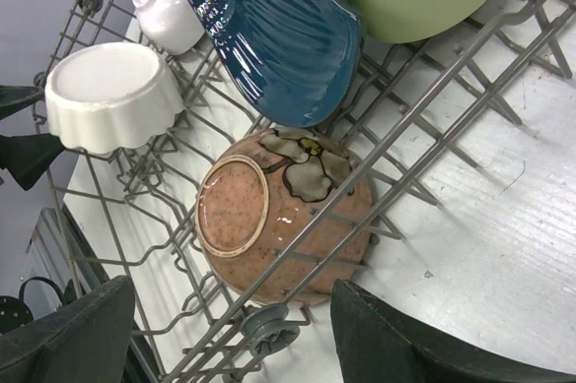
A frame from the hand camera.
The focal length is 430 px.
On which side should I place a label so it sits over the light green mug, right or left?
right
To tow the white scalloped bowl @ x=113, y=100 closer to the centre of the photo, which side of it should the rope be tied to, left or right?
right
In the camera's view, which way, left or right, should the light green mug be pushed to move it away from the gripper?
right
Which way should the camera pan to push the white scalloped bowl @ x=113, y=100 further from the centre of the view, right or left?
right
